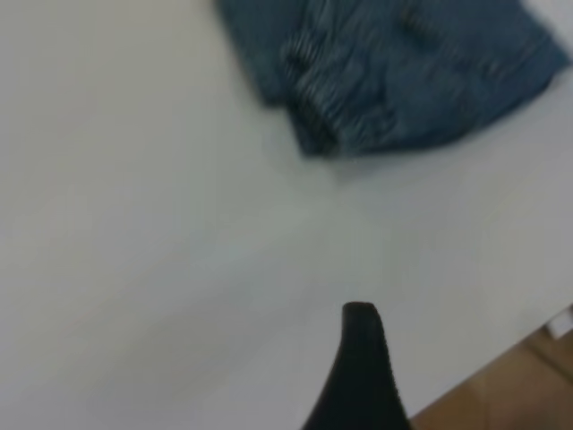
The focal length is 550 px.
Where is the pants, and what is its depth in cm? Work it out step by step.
Location: (394, 62)
Edges: (252, 78), (552, 78)
Apparent size = 552 - 252 = 300 px
Actual size ≈ 27.3 cm
Depth = focal length × actual size / apparent size = 550 × 27.3 / 300 = 50.0 cm
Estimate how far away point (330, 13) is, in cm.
52.8
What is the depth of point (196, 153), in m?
0.505
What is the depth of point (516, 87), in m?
0.492
